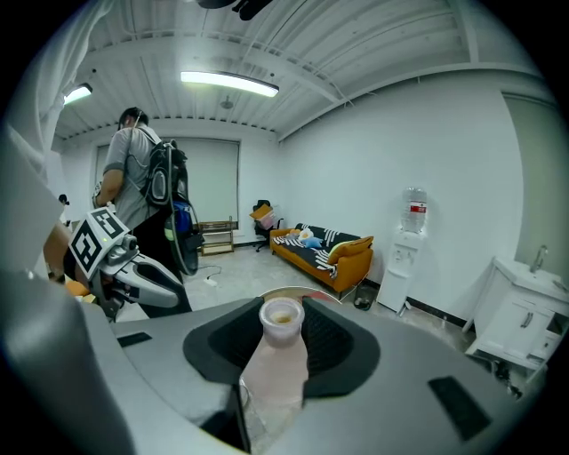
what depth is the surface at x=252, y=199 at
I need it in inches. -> 123 inches.
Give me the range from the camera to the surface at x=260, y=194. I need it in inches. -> 126 inches.
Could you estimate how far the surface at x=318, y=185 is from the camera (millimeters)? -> 2344 millimeters.
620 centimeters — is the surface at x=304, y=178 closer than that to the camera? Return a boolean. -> True
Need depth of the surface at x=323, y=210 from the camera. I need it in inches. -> 91 inches.
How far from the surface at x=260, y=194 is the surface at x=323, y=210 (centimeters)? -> 163 centimeters.
